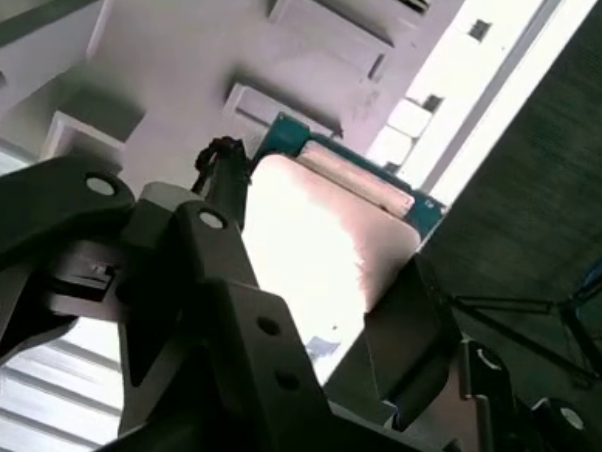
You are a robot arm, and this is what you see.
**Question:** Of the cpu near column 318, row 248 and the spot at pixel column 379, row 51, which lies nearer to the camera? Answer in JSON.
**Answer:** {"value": "cpu near column 318, row 248"}

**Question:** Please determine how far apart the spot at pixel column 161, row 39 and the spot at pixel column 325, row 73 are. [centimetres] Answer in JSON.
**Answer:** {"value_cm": 7.9}

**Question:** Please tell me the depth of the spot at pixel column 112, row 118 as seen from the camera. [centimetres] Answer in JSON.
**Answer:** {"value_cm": 29.2}

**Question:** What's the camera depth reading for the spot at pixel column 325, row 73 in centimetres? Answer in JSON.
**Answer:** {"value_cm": 29.9}

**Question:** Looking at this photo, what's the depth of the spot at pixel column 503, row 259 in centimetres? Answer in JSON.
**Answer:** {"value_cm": 132.6}

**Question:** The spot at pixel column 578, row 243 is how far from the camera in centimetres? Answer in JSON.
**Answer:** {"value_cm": 130.9}

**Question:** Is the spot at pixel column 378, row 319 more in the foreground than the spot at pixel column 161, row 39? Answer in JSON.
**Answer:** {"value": true}

